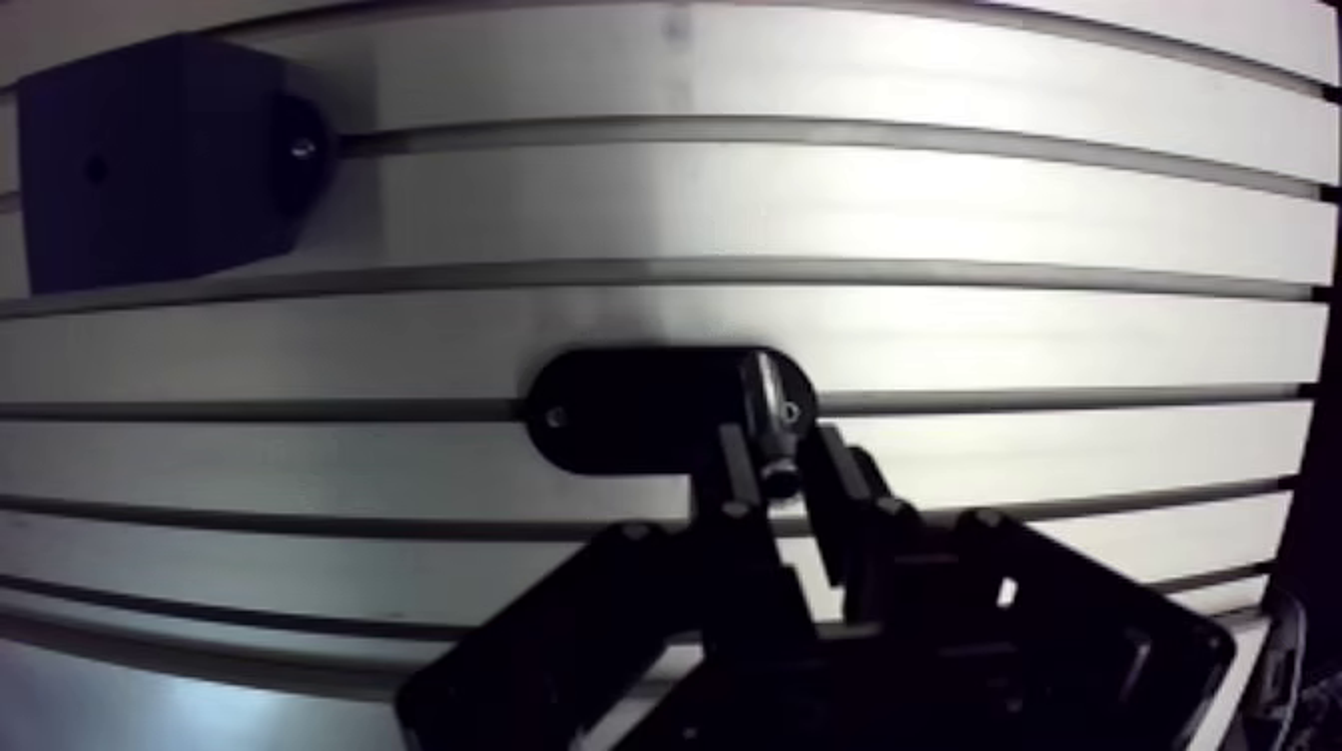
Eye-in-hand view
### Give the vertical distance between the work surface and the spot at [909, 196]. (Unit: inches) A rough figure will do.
Its height is 0 inches.

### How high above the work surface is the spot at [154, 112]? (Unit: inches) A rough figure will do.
Its height is 3 inches.

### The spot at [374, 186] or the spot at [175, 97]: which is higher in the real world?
It's the spot at [175, 97].

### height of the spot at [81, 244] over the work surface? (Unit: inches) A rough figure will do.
It's 3 inches up.

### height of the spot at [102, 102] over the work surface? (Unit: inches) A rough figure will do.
Its height is 3 inches.

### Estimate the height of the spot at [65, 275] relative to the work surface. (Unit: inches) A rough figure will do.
It's 3 inches up.

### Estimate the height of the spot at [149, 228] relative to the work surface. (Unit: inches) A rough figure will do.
It's 3 inches up.

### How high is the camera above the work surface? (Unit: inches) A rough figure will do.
The camera is at 11 inches.

